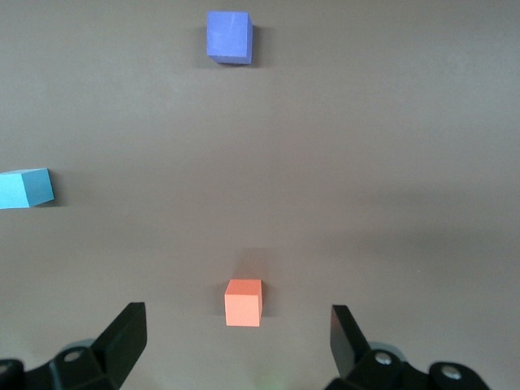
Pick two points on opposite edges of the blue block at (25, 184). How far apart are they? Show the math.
Actual span: about 6.3 cm
Edges: (24, 170), (27, 207)
Span in the image = sqrt((27 - 24)^2 + (207 - 170)^2) = 37 px
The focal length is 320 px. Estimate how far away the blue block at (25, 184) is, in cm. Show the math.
Distance from the camera = focal length * actual span / span in the image = 320 * 6.3 / 37 = 54.5 cm
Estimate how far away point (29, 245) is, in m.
0.63
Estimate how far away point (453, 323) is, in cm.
59.6
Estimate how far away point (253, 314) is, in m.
0.56
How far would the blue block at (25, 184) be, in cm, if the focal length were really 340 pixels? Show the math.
Distance from the camera = focal length * actual span / span in the image = 340 * 6.3 / 37 = 57.9 cm
